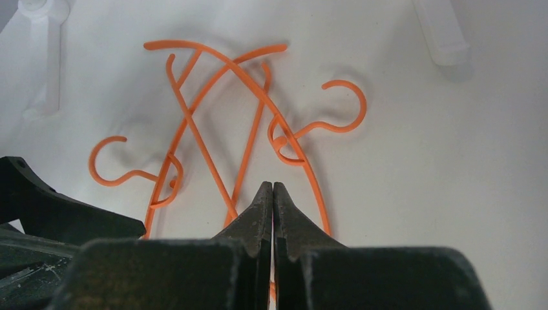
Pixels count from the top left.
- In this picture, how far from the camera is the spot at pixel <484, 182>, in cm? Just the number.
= 28
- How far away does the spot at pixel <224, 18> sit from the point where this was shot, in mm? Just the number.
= 377
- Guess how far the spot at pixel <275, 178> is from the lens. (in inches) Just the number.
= 12
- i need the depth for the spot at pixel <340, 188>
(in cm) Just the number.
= 30
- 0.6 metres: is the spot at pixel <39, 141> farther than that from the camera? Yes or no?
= no
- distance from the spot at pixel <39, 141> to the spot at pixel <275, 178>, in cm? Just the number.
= 33
